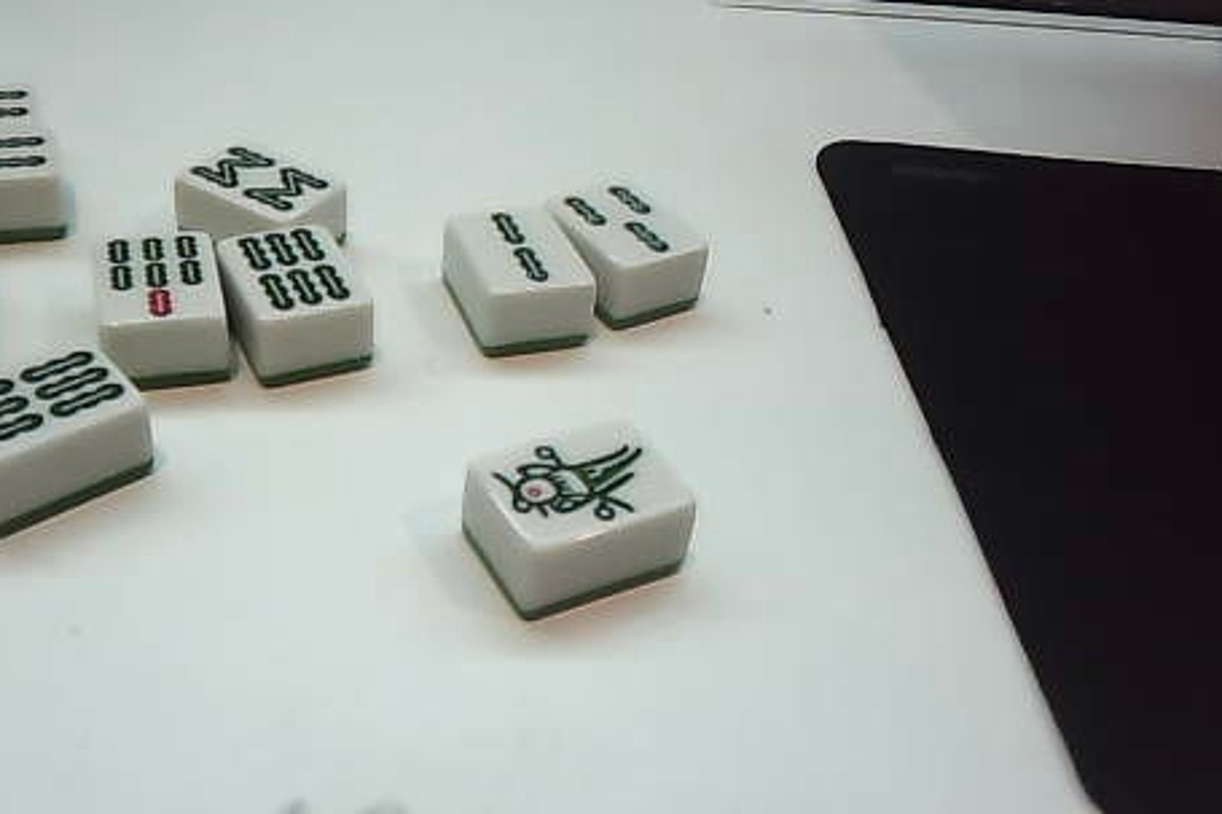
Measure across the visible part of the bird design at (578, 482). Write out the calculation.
Real size ≈ 2.8 cm
Endpoints: (503, 482), (627, 482)
Size in pixels = 627 - 503 = 124 px
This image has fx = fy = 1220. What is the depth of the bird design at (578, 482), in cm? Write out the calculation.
Distance from the camera = focal length × real size / size in pixels = 1220 × 2.8 / 124 = 27.5 cm
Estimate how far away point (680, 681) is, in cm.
25.7
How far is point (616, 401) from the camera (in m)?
0.33
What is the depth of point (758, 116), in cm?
47.7
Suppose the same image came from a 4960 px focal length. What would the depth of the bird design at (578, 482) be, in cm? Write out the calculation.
Distance from the camera = focal length × real size / size in pixels = 4960 × 2.8 / 124 = 112.0 cm
